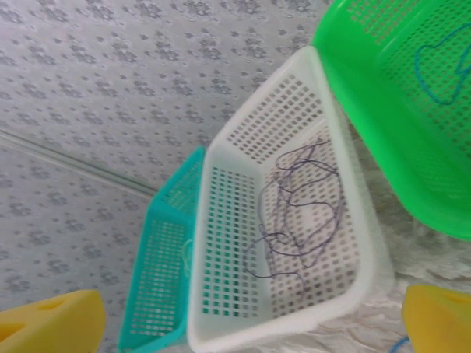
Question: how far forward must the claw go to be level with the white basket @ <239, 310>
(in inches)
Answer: Something like 8.8 in.

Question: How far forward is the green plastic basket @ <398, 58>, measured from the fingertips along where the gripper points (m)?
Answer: The green plastic basket @ <398, 58> is 0.362 m ahead.

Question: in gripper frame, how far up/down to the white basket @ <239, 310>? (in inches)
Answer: The gripper's vertical error to the white basket @ <239, 310>, expressed in its own frame, is 9.8 in down.

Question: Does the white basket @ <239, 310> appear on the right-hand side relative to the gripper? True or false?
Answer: false

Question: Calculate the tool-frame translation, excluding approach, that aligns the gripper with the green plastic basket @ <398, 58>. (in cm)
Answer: To center the green plastic basket @ <398, 58> on the tool axis, the gripper moves 19.7 cm to the right and 5.6 cm up.

